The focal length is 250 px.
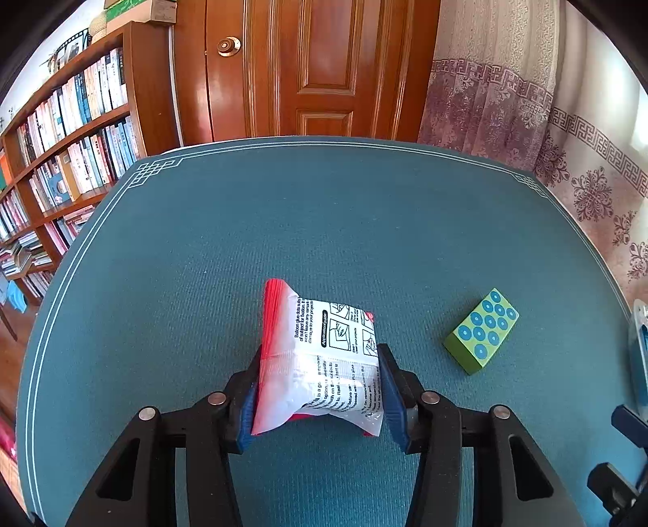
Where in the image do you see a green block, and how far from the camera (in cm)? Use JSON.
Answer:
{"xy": [482, 330], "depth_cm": 12.8}

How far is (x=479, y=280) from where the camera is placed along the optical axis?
0.172 meters

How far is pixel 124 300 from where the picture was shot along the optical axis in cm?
14.0

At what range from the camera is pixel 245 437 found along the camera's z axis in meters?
0.068

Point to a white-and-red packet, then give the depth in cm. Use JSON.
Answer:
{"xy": [324, 357], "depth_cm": 9.0}

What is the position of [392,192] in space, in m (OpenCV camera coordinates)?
(0.068, -0.094, 0.235)

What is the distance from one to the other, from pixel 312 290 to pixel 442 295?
0.090 meters

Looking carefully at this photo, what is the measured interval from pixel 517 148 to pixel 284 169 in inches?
19.67

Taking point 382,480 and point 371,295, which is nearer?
point 382,480

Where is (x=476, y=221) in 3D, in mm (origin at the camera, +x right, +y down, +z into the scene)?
(158, -66, 221)

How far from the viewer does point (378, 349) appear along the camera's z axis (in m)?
0.108

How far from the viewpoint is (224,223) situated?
0.631 feet

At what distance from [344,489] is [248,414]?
6.4 cm

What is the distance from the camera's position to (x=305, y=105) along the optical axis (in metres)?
0.652

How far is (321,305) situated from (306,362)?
25mm

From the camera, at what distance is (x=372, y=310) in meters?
0.151

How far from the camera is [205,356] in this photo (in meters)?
0.124

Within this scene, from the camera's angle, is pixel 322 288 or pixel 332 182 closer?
pixel 322 288

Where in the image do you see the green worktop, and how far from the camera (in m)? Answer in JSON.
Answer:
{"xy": [324, 227], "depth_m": 0.194}

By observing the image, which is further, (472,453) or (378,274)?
(378,274)
